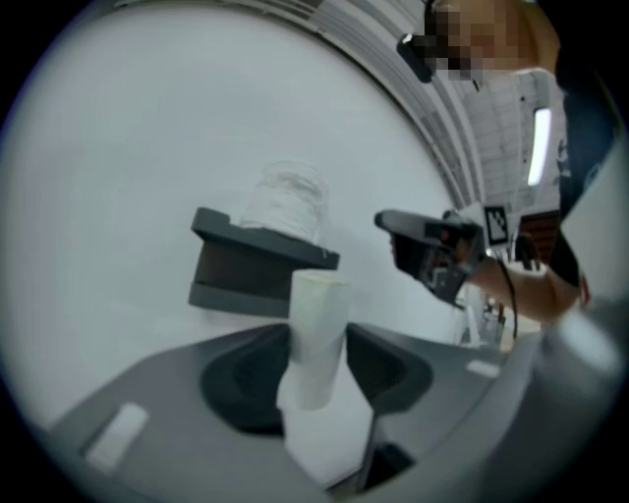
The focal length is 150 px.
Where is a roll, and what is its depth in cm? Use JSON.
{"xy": [286, 201], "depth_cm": 15.3}
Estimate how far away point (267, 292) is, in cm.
22.5
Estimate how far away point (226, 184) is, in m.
0.203
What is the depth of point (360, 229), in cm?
34.5
